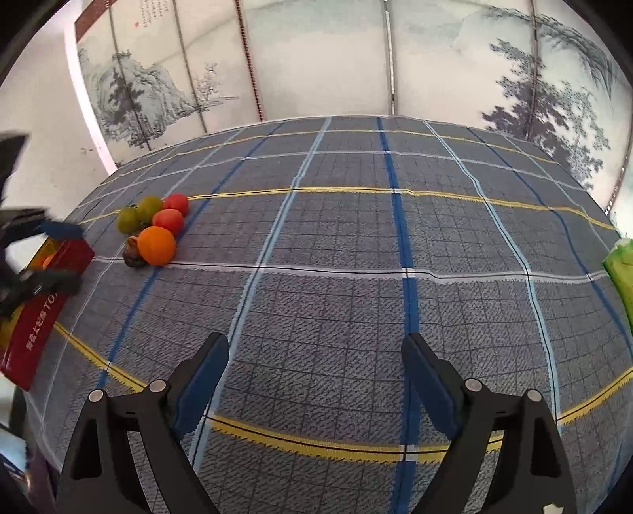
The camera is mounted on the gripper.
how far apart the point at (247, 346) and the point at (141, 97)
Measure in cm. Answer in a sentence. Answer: A straight line from the point at (247, 346) to the point at (141, 97) would be 162.4 cm long.
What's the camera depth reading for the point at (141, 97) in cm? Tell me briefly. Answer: The point at (141, 97) sits 88.3 cm from the camera.
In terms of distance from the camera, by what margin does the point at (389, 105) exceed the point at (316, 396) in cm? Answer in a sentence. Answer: The depth gap between the point at (316, 396) and the farther point at (389, 105) is 56.2 cm.
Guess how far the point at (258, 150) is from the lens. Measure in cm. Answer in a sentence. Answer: The point at (258, 150) lies at roughly 35.6 cm from the camera.
